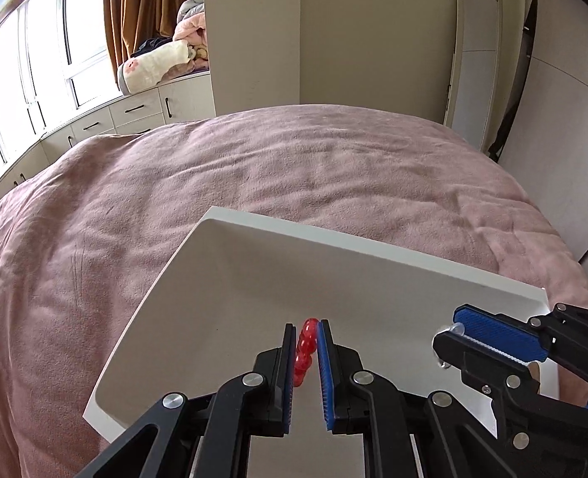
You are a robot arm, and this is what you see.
Say how much deeper pixel column 334, row 133 sits than pixel column 478, row 404. [centimetres] Tell me briefly.
31.1 cm more distance.
Say how much deeper pixel column 228, row 76 sits than pixel column 130, row 384. [centimetres] Tell me briefly.
79.3 cm more distance.
Say how much deeper pixel column 181, row 75 sits than pixel column 149, row 294. [centimetres] Tell me briefly.
97.0 cm more distance.
